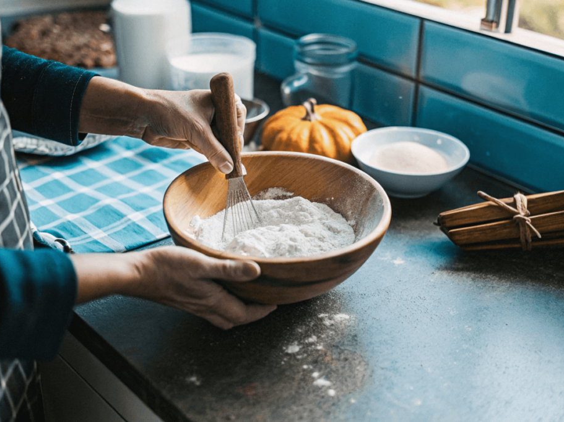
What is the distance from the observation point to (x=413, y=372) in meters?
0.61

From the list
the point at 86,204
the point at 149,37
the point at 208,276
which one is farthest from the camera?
the point at 149,37

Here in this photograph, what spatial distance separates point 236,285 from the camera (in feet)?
1.98

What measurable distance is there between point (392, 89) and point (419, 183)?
0.35m

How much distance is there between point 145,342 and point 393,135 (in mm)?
627

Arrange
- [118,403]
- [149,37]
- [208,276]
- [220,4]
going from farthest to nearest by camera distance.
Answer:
[220,4] → [149,37] → [118,403] → [208,276]

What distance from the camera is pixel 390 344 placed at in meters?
0.65

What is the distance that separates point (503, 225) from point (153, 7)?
0.97 m

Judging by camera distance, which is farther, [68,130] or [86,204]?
[86,204]

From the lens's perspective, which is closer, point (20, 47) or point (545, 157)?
point (545, 157)

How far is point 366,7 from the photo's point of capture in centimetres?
118

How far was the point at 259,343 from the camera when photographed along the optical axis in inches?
25.1

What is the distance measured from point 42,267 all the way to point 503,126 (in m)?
0.81

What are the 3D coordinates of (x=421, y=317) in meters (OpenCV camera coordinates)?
(0.17, 0.13, 0.69)

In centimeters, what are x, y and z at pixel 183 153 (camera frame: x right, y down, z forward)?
(-19, -11, 108)

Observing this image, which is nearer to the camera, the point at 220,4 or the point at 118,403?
the point at 118,403

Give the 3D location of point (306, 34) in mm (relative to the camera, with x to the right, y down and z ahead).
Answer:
(59, -434, 1354)

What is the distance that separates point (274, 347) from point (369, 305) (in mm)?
146

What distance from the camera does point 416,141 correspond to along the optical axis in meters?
1.04

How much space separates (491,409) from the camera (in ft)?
1.84

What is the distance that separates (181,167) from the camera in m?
1.04

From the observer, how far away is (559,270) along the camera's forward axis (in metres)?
0.77
